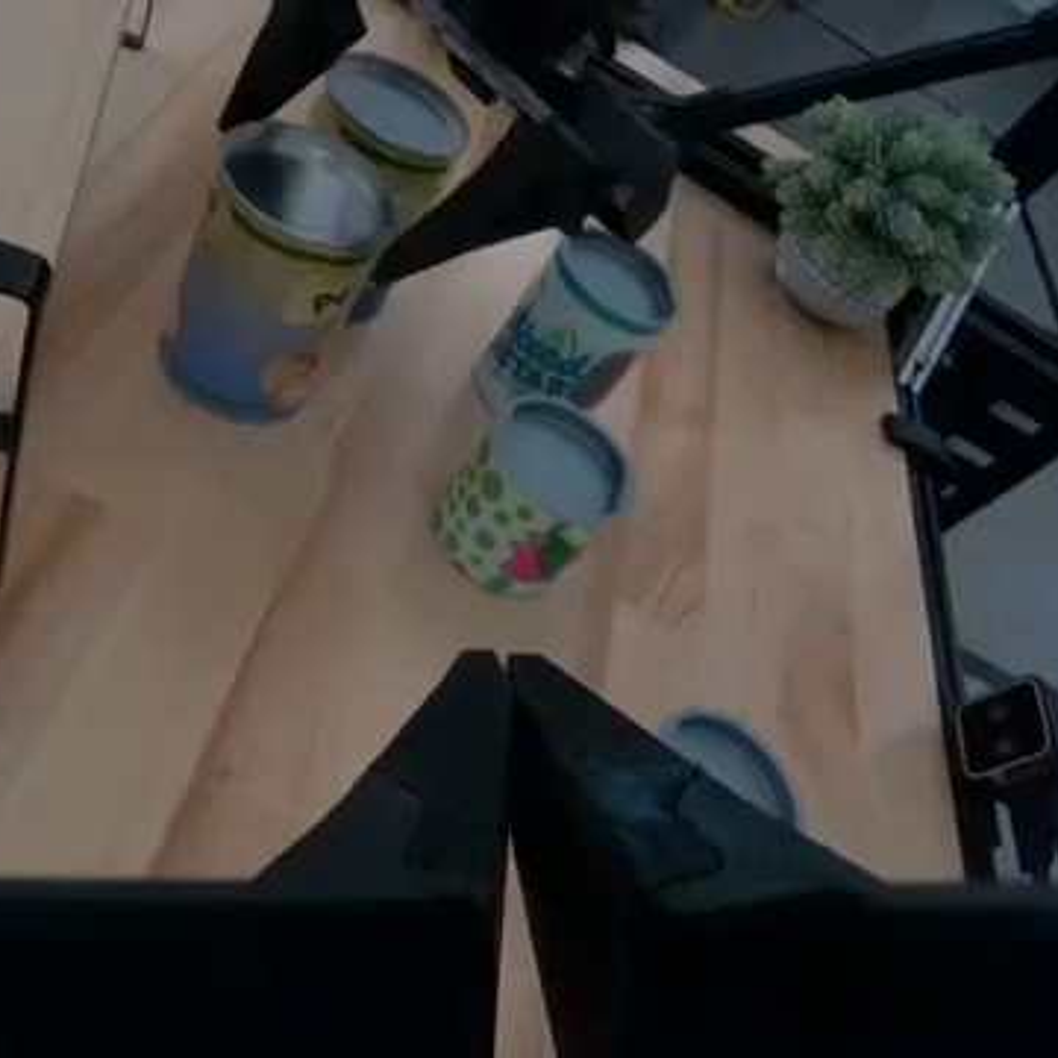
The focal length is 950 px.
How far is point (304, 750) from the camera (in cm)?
33.0
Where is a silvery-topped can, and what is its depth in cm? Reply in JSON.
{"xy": [386, 107], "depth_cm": 39.8}
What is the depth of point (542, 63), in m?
0.326
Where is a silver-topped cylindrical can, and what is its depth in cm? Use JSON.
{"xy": [301, 216], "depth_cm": 33.4}
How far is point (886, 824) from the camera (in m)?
0.430
